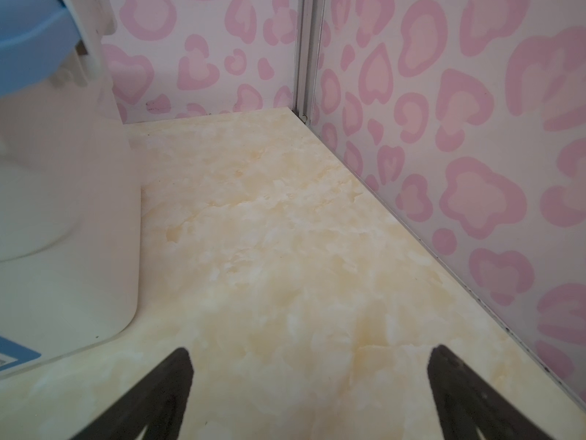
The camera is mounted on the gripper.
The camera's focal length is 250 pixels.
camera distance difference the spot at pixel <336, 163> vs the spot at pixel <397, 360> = 17.9 cm
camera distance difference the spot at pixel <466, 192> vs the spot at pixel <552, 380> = 9.4 cm
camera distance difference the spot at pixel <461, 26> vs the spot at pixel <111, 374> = 6.5 cm
